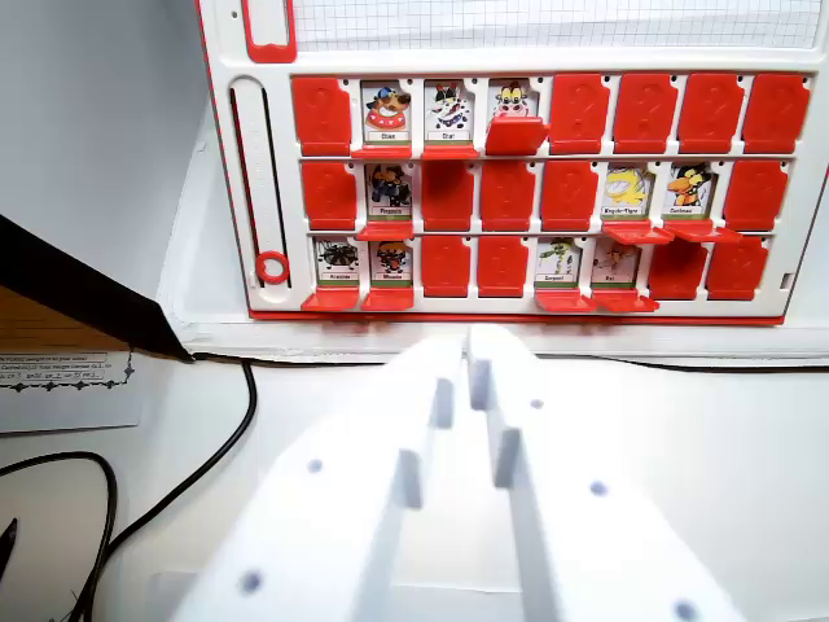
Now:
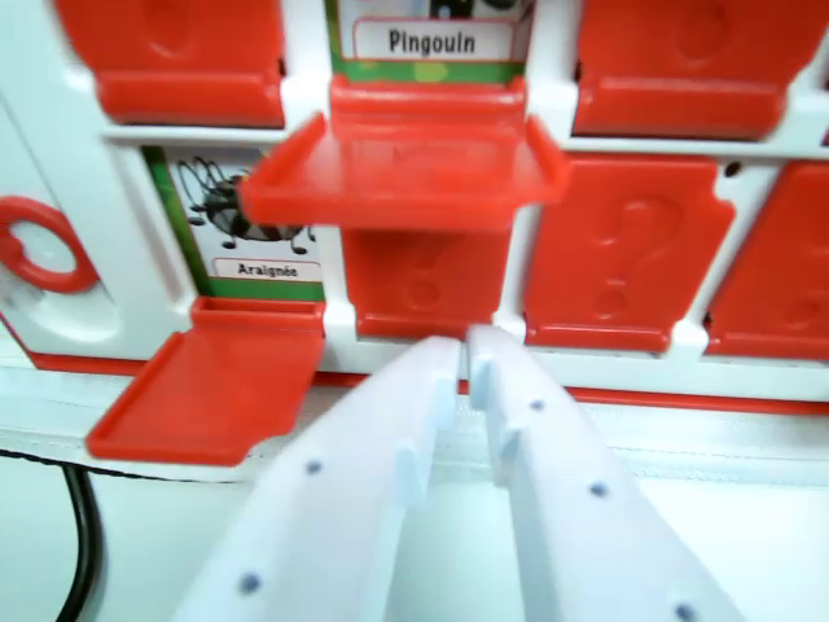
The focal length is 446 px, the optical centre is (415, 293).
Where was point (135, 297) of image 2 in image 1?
[299, 283]
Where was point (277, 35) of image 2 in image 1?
[355, 210]
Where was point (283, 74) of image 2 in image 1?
[355, 218]
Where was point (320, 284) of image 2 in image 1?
[357, 280]
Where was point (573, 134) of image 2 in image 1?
[425, 231]
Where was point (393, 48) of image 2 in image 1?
[381, 212]
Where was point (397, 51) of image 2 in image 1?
[382, 213]
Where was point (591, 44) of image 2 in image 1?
[424, 212]
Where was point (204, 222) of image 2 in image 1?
[322, 260]
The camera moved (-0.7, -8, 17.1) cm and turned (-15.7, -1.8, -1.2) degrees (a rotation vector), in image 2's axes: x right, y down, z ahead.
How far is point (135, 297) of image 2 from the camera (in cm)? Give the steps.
Same point in image 1: (299, 283)
Lens distortion: small
Corrected for the turn = (299, 283) rotated by (15.7, 1.8, 1.2) degrees = (311, 155)
Parallax in x = 311 - 135 = 176 px
Pixels from centre = 311 - 415 = -104 px
Depth = (focal length * move right - pixels from centre * move ahead) / parallax = (446 * (-0.7) - (-104) * 17.1) / 176 = (-312.2 - (-1778.4)) / 176 = 1466.2 / 176 = 8.3 cm
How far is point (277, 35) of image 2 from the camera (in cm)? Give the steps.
Same point in image 1: (355, 210)
Lens distortion: small
Corrected for the turn = (355, 210) rotated by (15.7, 1.8, 1.2) degrees = (367, 72)
Parallax in x = 367 - 277 = 90 px
Pixels from centre = 367 - 415 = -48 px
Depth = (focal length * move right - pixels from centre * move ahead) / parallax = (446 * (-0.7) - (-48) * 17.1) / 90 = (-312.2 - (-820.8)) / 90 = 508.6 / 90 = 5.7 cm
